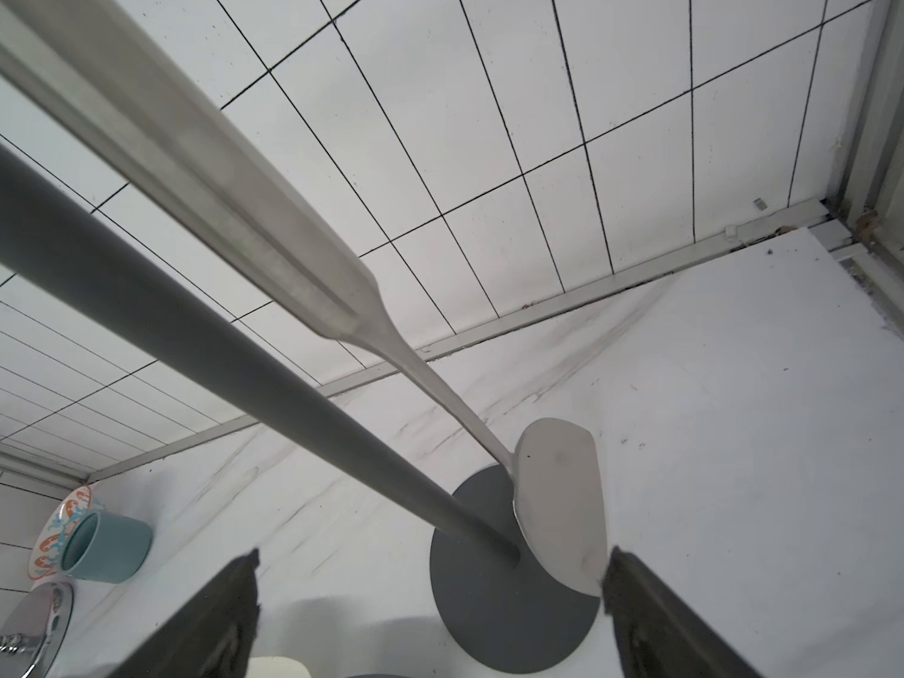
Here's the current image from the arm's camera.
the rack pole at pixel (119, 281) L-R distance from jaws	0.072 metres to the left.
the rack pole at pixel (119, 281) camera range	0.093 metres.
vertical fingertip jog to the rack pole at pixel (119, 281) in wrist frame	0.059 metres up.
